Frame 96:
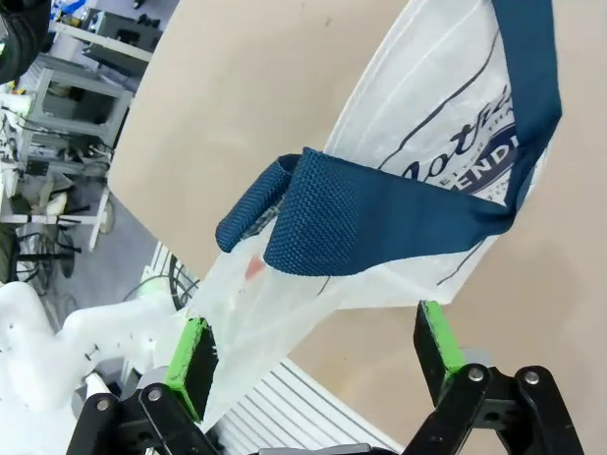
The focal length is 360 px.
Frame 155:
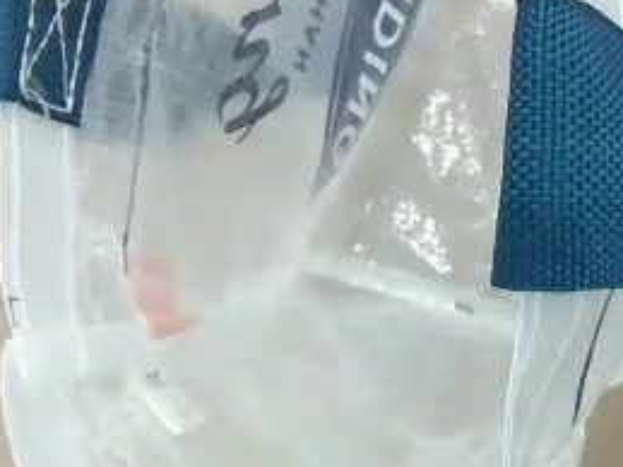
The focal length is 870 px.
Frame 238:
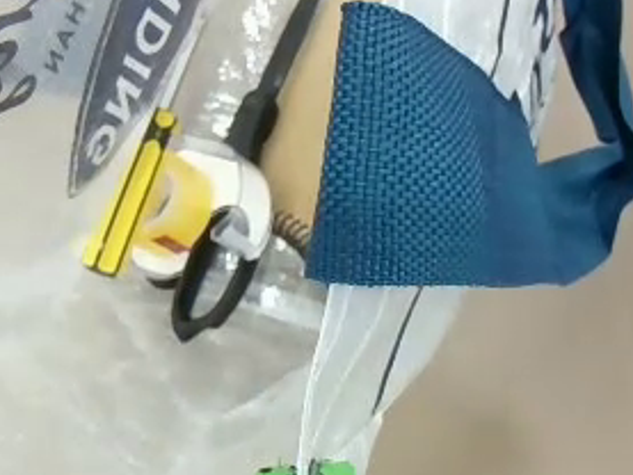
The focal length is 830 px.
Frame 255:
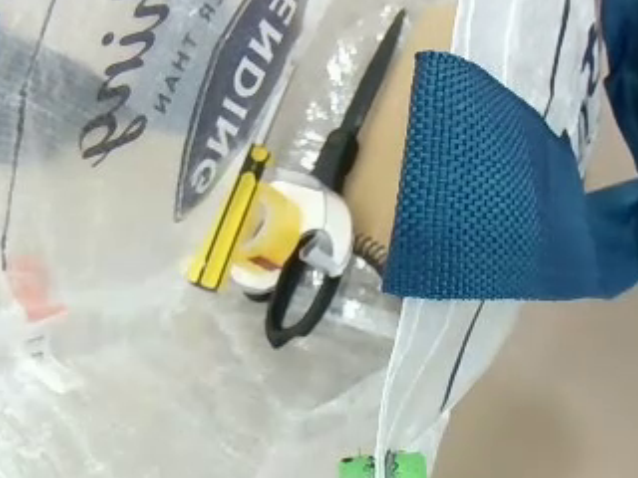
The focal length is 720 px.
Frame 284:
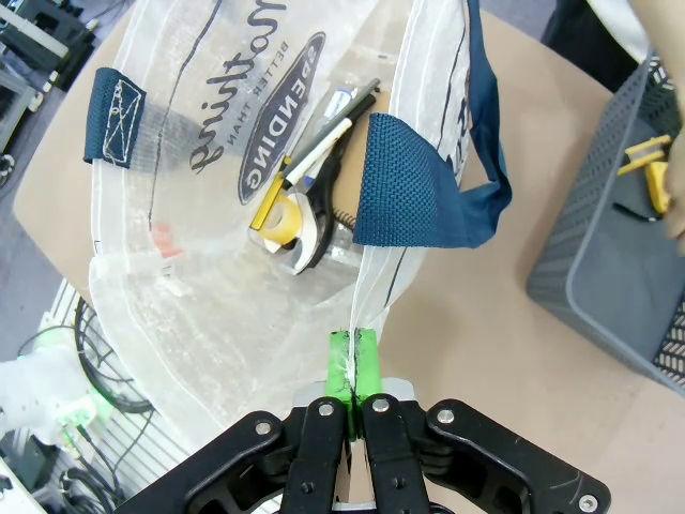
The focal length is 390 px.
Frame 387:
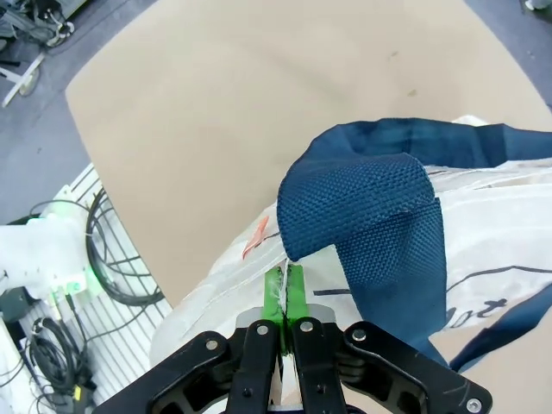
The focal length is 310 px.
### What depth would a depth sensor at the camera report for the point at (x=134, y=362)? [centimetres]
54.3 cm

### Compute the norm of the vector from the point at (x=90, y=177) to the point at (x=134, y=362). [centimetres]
39.8 cm

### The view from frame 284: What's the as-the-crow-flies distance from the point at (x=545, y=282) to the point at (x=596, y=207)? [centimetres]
8.8 cm

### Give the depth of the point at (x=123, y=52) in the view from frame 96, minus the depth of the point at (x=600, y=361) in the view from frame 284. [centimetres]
151.3 cm

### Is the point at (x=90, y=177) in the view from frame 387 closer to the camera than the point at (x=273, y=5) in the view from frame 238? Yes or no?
no

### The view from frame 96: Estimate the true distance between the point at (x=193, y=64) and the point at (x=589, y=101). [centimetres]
57.8 cm

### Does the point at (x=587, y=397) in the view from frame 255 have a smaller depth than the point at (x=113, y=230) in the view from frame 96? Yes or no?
yes

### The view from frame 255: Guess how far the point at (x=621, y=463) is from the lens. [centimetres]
36.1 cm

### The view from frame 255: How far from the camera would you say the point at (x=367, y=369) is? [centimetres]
37.1 cm

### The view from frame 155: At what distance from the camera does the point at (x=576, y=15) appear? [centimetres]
10.5 cm

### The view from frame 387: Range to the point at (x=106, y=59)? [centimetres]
42.0 cm

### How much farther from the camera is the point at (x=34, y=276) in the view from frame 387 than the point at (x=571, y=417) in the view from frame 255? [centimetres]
5.8 cm

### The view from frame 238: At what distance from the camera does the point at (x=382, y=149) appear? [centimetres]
12.1 cm

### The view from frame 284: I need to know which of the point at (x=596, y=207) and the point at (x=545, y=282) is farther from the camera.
the point at (x=545, y=282)

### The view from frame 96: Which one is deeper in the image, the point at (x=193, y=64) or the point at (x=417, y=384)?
the point at (x=193, y=64)

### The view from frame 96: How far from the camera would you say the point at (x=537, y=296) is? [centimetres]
29.6 cm

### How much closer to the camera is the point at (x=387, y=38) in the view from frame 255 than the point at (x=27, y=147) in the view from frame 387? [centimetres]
113.9 cm

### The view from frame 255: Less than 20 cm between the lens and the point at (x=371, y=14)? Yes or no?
no

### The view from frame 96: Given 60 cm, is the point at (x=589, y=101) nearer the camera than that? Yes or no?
yes

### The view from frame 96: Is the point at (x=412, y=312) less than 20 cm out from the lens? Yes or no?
no

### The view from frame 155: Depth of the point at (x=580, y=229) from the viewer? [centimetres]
10.8 cm

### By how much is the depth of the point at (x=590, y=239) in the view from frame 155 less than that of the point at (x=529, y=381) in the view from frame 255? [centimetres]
27.0 cm

